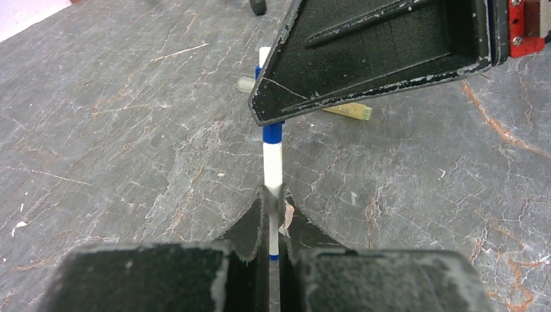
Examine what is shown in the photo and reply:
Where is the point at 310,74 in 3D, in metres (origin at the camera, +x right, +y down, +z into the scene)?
(0.011, -0.030, 0.102)

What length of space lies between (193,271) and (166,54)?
33.9 cm

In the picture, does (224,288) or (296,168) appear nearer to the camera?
(224,288)

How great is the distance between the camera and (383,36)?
3.61 inches

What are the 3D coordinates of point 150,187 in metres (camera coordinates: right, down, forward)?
(-0.098, 0.023, 0.212)

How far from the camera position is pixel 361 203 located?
6.97 inches

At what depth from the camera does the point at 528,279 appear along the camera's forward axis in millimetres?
139

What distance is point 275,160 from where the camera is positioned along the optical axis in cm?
13.5

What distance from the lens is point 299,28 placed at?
9.6 centimetres

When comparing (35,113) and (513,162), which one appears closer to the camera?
(513,162)

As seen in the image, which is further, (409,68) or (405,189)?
(405,189)

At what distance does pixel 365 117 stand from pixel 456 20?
13.1 centimetres

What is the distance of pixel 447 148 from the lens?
190mm

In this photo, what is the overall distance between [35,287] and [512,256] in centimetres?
28.4

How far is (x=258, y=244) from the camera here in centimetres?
7.4

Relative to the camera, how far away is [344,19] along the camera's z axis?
0.302 feet

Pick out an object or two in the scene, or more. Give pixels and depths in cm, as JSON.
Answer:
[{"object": "white-barrelled pen", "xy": [273, 162], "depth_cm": 13.5}, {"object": "bright blue pen cap", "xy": [272, 133], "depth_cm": 13.0}]

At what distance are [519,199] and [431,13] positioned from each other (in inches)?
5.47
